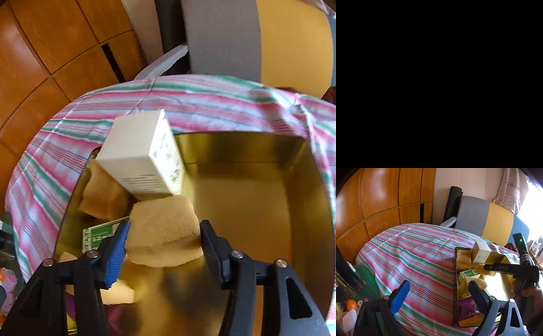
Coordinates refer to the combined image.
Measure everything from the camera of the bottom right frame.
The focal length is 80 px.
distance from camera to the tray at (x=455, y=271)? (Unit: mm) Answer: ~226 millimetres
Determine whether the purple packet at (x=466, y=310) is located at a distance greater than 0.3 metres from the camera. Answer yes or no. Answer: No
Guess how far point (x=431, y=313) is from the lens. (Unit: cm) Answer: ~17.0 centimetres
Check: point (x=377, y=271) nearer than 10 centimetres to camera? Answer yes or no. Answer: No
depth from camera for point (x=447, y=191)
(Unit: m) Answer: ~0.938 metres
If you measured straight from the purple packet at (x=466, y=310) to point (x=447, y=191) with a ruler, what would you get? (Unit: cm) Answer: ~143.8 centimetres
